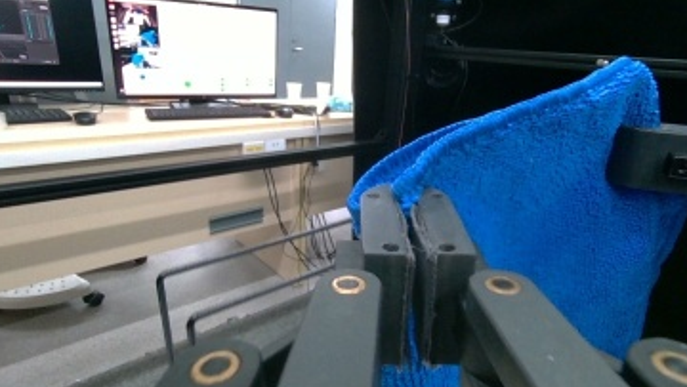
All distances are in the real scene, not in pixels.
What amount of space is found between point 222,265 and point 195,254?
0.171m

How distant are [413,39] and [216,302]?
1268 millimetres

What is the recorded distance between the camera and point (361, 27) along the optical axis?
1.331 metres

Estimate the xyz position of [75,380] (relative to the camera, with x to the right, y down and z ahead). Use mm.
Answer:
(-829, 580, 1301)

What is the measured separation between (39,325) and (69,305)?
0.395 feet

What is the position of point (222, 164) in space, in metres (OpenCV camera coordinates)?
(-0.316, -0.075, 1.097)

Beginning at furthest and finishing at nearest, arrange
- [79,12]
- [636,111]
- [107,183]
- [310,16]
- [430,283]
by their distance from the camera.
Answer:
[310,16]
[79,12]
[107,183]
[636,111]
[430,283]

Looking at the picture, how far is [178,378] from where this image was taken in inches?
2.15

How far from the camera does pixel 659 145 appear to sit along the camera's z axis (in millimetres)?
152

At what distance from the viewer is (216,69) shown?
1.688 m

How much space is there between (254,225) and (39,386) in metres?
0.816

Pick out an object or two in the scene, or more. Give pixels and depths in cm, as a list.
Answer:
- wooden desk [98,134]: 122.3 cm

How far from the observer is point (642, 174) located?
0.512ft

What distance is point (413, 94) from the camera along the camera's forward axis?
143.4 cm

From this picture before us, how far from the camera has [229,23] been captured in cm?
166.1

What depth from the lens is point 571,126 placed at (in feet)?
0.517

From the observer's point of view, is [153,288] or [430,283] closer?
[430,283]

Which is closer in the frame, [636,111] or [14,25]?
[636,111]
